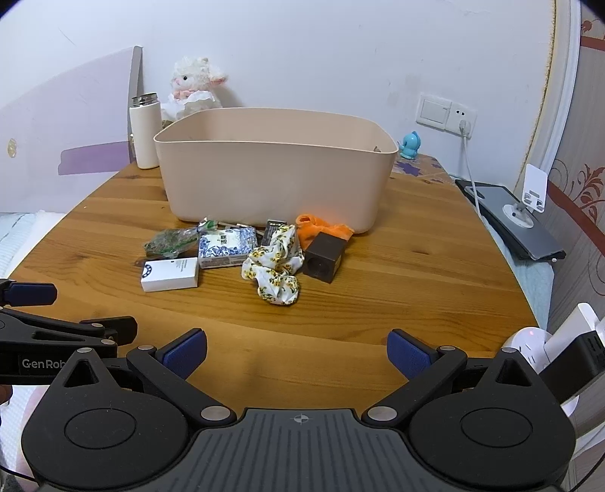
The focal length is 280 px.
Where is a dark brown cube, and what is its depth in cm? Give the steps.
Pixel: (324, 253)
Opposite edges: (315, 277), (330, 235)
Size in pixels = sqrt((330 - 315)^2 + (277 - 235)^2) = 45 px
Physical size: about 4.8 cm
Distance from the camera = focal length * physical size / size in pixels = 280 * 4.8 / 45 = 29.9 cm
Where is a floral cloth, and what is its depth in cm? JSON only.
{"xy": [272, 265], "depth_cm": 26.2}
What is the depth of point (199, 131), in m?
0.412
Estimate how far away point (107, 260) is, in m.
0.292
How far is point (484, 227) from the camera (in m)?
0.420
